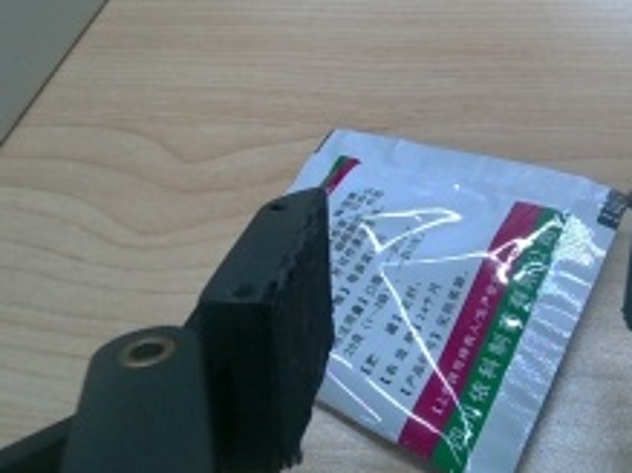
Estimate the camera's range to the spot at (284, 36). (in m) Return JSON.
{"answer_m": 0.21}
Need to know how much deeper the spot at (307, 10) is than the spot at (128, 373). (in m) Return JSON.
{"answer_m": 0.15}
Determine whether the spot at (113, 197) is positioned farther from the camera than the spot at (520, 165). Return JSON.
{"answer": true}
